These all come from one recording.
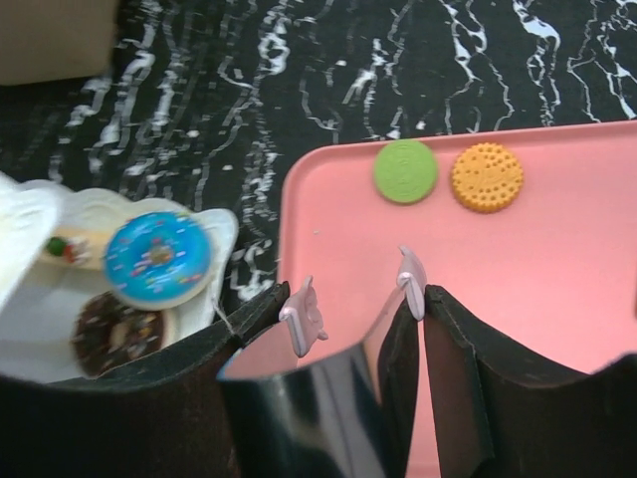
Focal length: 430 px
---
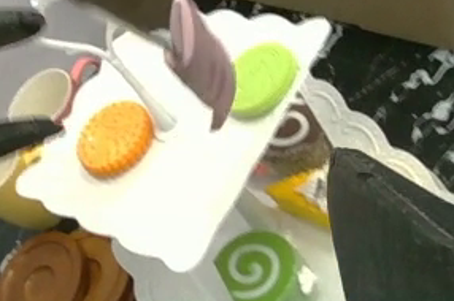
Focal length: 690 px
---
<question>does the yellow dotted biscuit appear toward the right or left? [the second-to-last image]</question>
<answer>right</answer>
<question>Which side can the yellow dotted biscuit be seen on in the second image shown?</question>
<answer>left</answer>
